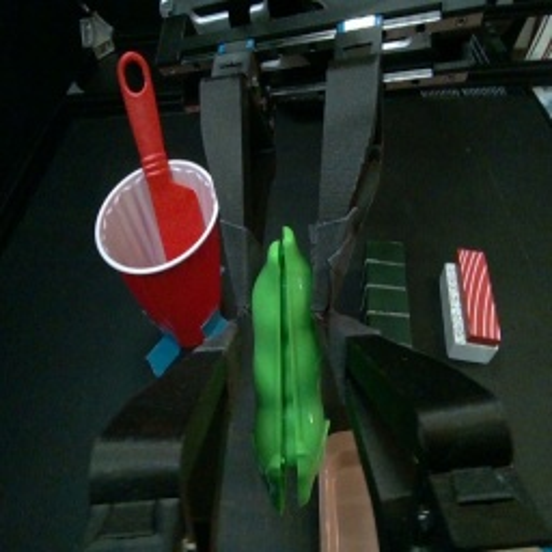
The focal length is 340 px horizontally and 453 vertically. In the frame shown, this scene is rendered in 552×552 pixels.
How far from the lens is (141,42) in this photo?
75.2cm

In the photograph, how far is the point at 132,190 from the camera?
0.33m

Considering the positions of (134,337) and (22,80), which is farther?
(22,80)

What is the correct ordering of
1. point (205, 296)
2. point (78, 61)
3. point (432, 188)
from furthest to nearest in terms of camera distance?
point (78, 61)
point (432, 188)
point (205, 296)

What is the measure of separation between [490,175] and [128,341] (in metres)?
0.50

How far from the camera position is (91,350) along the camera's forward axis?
36.8 cm

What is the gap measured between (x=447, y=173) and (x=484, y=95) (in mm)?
179

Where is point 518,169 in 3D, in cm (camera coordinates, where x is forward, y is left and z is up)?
(47.1, -34.0, 11.5)

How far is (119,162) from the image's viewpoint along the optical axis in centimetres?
52.8

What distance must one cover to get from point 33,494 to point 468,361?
0.42 m

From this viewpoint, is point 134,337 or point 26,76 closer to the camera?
point 134,337

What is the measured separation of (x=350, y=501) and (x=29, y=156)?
0.58m

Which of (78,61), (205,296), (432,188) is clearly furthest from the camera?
(78,61)

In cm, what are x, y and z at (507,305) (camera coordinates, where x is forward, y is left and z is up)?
(36.8, -25.4, -2.2)

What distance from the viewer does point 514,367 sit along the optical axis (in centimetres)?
33.4

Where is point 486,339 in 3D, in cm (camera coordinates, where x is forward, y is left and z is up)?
(31.4, -19.6, -4.3)

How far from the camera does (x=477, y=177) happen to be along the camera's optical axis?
1.532 feet

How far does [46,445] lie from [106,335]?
0.315 feet

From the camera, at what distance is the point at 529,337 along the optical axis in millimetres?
349

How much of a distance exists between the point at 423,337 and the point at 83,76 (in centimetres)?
73.2

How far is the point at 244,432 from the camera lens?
314mm

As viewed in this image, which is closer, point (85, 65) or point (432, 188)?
point (432, 188)

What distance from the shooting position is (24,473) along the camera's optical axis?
0.31 m
